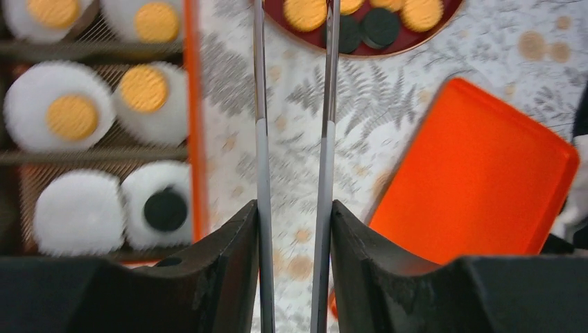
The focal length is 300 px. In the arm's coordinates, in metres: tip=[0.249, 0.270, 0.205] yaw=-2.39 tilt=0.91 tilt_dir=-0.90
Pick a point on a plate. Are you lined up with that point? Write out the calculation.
Plate: at (411, 38)
Going straight down, the gripper lands at: (280, 191)
Gap right in the image: about 0.159 m
Gap up in the image: about 0.182 m
Image right, in the arm's axes = (cos(yaw), sin(yaw)) = (cos(-2.39), sin(-2.39)) = (-0.731, -0.683)
Image up, in the arm's axes = (-sin(yaw), cos(yaw)) = (0.683, -0.731)
Move = gap right * image right + gap up * image up = 0.159 * (-0.731, -0.683) + 0.182 * (0.683, -0.731) = (0.008, -0.242) m
Target = tip + move = (0.249, 0.270) + (0.008, -0.242) = (0.257, 0.028) m
Distance to move = sqrt(0.008^2 + (-0.242)^2) = 0.242 m
Lined up (within 0.02 m)? 0.242 >= 0.02, so no
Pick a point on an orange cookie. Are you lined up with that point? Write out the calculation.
Orange cookie: at (423, 16)
Going straight down, the gripper lands at: (280, 191)
Gap right in the image: about 0.169 m
Gap up in the image: about 0.203 m
Image right, in the arm's axes = (cos(yaw), sin(yaw)) = (cos(-2.39), sin(-2.39)) = (-0.731, -0.683)
Image up, in the arm's axes = (-sin(yaw), cos(yaw)) = (0.683, -0.731)
Move = gap right * image right + gap up * image up = 0.169 * (-0.731, -0.683) + 0.203 * (0.683, -0.731) = (0.015, -0.264) m
Target = tip + move = (0.249, 0.270) + (0.015, -0.264) = (0.264, 0.006) m
Distance to move = sqrt(0.015^2 + (-0.264)^2) = 0.264 m
Lined up (within 0.02 m)? 0.264 >= 0.02, so no
